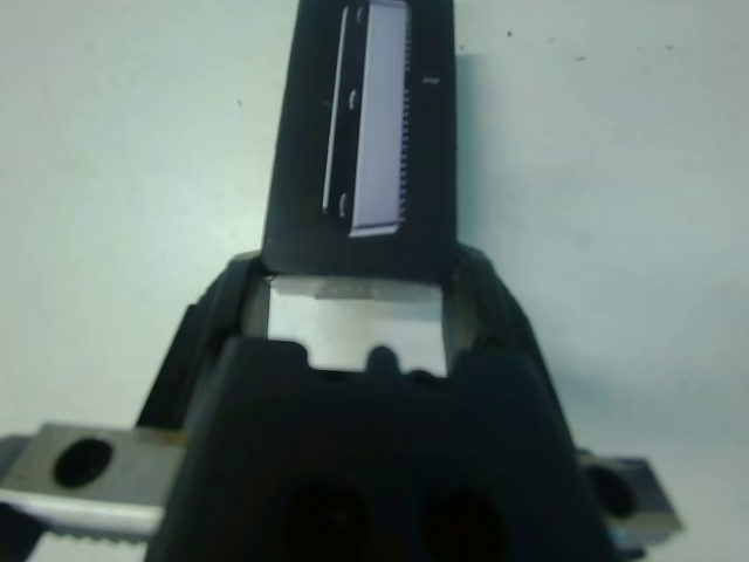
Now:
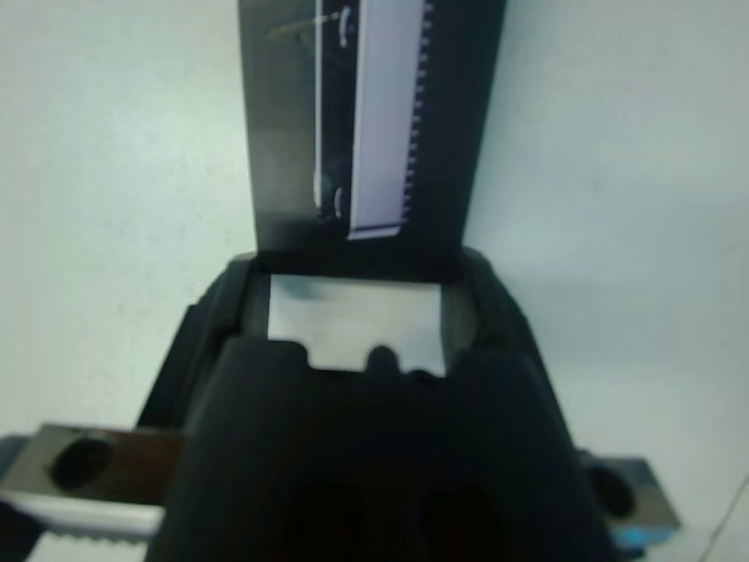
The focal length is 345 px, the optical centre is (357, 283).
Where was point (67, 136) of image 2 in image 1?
[189, 213]
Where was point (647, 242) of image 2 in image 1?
[656, 267]
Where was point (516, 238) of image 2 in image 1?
[527, 269]
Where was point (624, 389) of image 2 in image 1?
[660, 411]
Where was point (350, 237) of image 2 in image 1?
moved
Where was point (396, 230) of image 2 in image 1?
moved
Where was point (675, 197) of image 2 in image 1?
[676, 226]
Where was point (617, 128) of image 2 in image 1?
[607, 174]
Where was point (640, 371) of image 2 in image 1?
[674, 392]
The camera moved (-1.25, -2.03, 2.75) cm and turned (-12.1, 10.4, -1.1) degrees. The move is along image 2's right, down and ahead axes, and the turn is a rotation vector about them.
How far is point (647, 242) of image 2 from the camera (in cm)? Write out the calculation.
Same point in image 1: (656, 267)
Lens distortion: small
Without the rotation = (656, 267) rotated by (12.1, -10.4, 1.1) degrees = (568, 203)
Disparity in x = 568 - 647 = -79 px
Pixels from centre = 568 - 357 = 211 px
Depth = (focal length × move right - pixels from centre × move ahead) / disparity = (345 × (-1.25) - 211 × 2.75) / (-79) = (-431.25 - 580.25) / (-79) = -1011.5 / (-79) = 12.8 cm
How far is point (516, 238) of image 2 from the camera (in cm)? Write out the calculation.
Same point in image 1: (527, 269)
Lens distortion: small
Without the rotation = (527, 269) rotated by (12.1, -10.4, 1.1) degrees = (459, 200)
Disparity in x = 459 - 516 = -57 px
Pixels from centre = 459 - 357 = 102 px
Depth = (focal length × move right - pixels from centre × move ahead) / disparity = (345 × (-1.25) - 102 × 2.75) / (-57) = (-431.25 - 280.5) / (-57) = -711.75 / (-57) = 12.5 cm
